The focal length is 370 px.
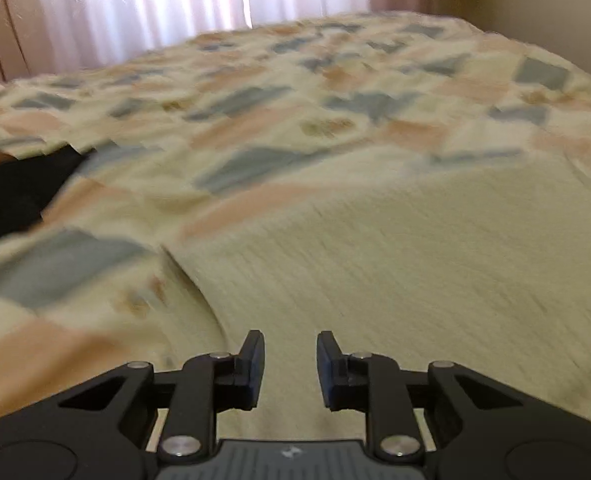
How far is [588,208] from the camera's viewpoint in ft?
0.94

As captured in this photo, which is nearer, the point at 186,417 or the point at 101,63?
the point at 186,417

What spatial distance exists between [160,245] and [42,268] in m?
0.14

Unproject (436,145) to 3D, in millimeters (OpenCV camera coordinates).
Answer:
(195, -132, 483)

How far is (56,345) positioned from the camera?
25.6 cm

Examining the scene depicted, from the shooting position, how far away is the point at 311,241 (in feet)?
0.94

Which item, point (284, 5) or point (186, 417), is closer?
point (186, 417)

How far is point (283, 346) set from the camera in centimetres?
22.4

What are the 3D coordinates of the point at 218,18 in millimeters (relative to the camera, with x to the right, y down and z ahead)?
(-385, -1121, 1632)

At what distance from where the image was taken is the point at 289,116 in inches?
21.67

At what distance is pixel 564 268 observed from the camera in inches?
9.37

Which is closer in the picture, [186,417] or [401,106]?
[186,417]

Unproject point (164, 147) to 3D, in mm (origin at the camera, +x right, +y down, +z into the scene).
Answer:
(-201, -142, 540)

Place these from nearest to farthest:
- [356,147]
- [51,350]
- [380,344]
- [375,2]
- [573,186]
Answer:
[380,344] → [51,350] → [573,186] → [356,147] → [375,2]

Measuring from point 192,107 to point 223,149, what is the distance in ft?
0.74

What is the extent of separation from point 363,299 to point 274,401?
8.9 centimetres

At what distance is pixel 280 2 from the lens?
165.5 centimetres

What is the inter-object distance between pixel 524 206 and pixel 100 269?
40.3cm

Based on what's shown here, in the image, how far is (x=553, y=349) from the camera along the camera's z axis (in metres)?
0.19

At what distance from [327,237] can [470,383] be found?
0.20 metres

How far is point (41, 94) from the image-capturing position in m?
0.78

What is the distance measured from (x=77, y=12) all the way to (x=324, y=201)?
6.060 ft

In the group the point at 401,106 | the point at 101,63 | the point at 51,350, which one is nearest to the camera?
the point at 51,350
